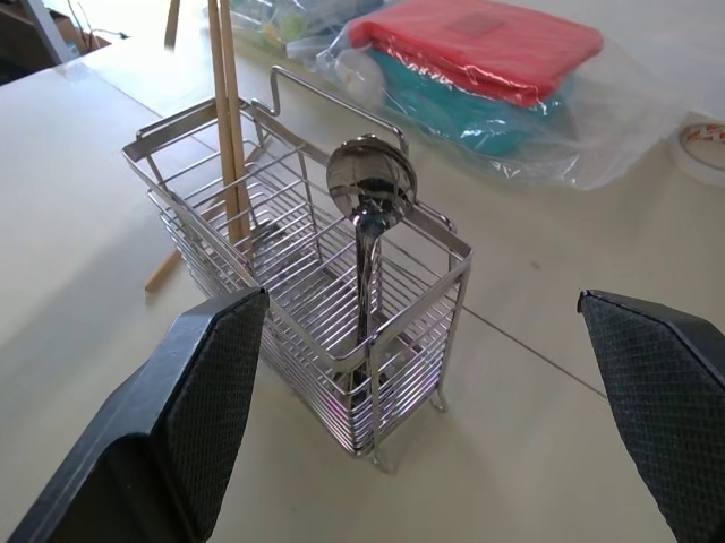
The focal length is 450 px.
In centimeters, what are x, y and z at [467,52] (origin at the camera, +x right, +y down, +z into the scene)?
(11.3, -22.3, 45.2)

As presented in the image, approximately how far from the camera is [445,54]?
45.3cm

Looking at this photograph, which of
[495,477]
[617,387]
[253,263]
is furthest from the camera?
[253,263]

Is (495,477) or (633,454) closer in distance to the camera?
(633,454)

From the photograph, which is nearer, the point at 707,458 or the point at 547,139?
the point at 707,458

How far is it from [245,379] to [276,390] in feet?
0.781

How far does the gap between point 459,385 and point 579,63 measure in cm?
36.9

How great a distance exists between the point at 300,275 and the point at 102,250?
194 mm

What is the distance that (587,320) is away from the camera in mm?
100

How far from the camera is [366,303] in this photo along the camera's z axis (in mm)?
257

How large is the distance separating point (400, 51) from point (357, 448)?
39.7 centimetres

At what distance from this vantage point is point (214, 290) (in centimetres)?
35.1

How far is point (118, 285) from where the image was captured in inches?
15.18

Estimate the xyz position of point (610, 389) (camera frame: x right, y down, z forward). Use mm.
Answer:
(51, 24, 90)

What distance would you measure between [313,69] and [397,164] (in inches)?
14.43

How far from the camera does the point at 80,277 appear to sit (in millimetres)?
394

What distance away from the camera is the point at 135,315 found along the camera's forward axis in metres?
0.365

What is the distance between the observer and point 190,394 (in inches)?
2.51

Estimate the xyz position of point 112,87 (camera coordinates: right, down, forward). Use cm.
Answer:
(-34.2, -25.8, 62.1)

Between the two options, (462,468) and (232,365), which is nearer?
(232,365)

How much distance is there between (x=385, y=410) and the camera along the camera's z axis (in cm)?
25.7

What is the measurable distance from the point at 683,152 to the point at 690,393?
0.500 metres

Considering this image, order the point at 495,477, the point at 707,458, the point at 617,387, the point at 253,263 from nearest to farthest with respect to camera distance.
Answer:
the point at 707,458, the point at 617,387, the point at 495,477, the point at 253,263
